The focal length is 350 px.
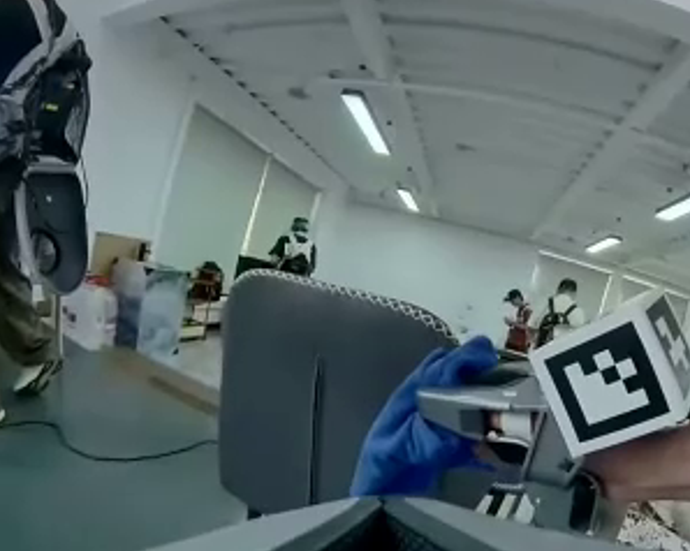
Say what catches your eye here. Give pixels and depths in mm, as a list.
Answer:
- cloth [415,420]: 274 mm

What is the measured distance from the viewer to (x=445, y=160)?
4.311 metres

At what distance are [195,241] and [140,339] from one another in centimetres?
152.9

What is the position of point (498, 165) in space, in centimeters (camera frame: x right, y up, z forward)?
(179.3, 134.7, 390.4)

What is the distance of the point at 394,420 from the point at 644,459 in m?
0.197

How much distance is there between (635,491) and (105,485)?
4.391 ft

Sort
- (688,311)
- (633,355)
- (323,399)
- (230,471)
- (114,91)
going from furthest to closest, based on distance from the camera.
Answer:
(688,311) → (114,91) → (230,471) → (323,399) → (633,355)

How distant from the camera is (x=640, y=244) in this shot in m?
4.245

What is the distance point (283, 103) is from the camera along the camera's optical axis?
392.3cm

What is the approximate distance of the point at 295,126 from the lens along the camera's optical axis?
4578mm

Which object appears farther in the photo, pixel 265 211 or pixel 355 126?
pixel 265 211

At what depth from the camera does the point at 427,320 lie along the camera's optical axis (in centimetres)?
31.9

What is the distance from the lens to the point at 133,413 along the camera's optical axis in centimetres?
142.7

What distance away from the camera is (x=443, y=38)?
216.2cm

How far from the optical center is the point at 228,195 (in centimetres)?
428.9

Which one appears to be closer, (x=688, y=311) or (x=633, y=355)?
(x=633, y=355)

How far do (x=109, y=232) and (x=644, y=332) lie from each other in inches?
138.77

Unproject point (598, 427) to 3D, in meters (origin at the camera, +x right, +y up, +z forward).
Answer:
(0.128, -0.073, 0.139)
